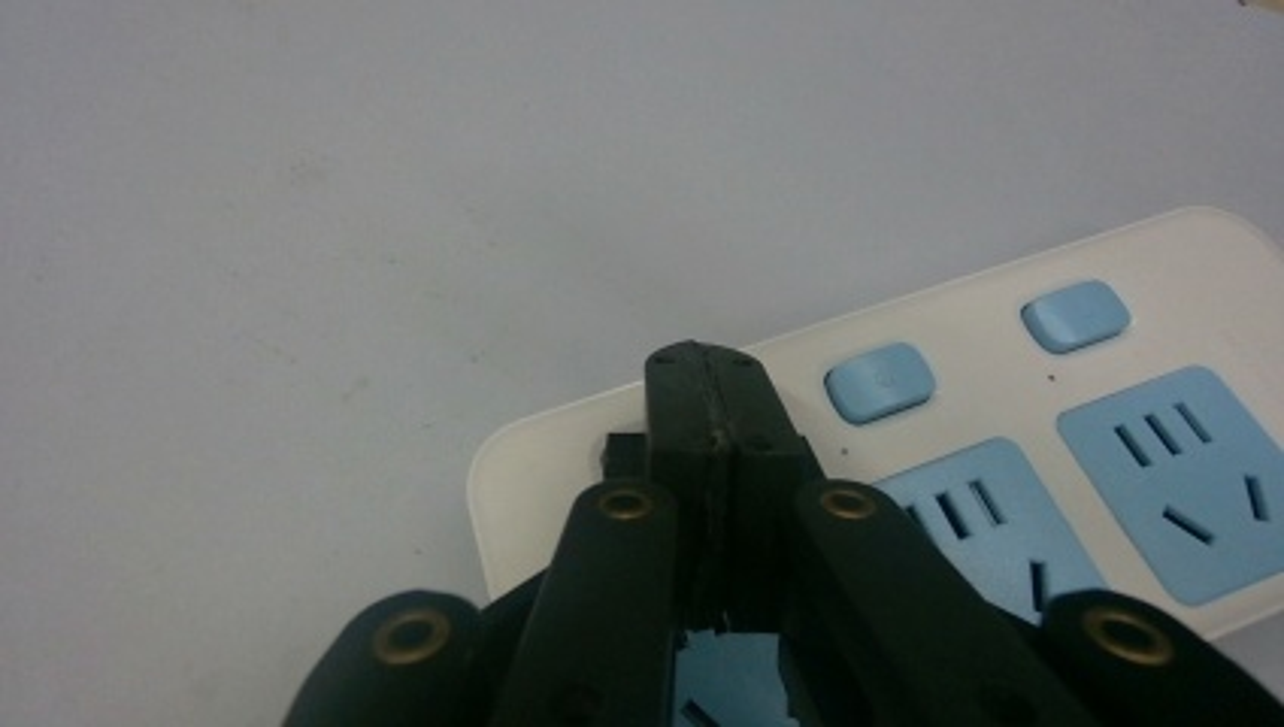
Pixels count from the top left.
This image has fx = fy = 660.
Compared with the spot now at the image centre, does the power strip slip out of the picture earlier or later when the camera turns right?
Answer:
later
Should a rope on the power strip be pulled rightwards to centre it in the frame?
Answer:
no
